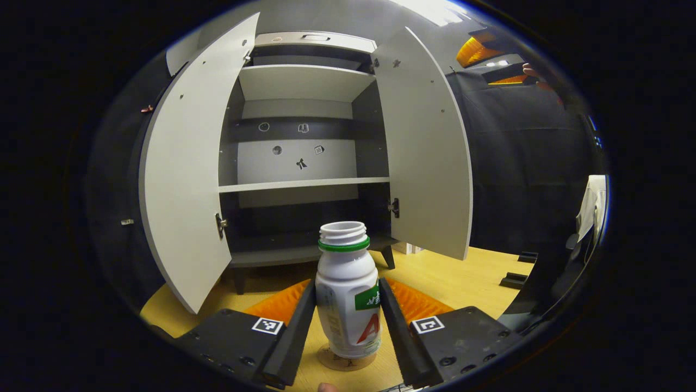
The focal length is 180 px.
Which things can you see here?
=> I can see a white bottle, black and orange gripper fingers with printed square markers, an open cabinet with shelves, a yellowish wood-look surface and dark walls or curtains.
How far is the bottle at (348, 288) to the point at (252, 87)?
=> 75.7 centimetres.
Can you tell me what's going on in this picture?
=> A gripper is around a white plastic bottle with no cap, facing a cabinet whose two doors are wide open.
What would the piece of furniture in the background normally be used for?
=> Storing things on shelves.
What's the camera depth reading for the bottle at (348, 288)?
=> 11.1 centimetres.
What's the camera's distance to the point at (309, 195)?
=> 66.9 centimetres.
